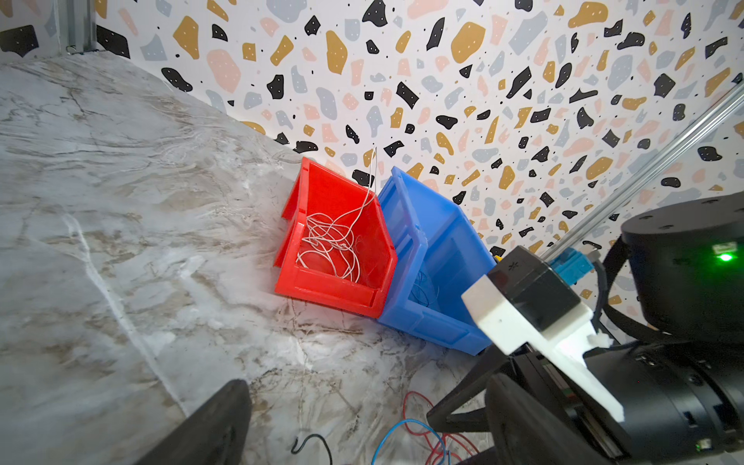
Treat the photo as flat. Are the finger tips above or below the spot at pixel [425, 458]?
above

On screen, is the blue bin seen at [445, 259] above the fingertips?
yes

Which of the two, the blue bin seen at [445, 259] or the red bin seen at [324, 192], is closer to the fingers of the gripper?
the red bin

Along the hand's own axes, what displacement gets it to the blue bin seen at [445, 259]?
5.3 inches to the right, 5.6 inches down, 12.9 inches forward

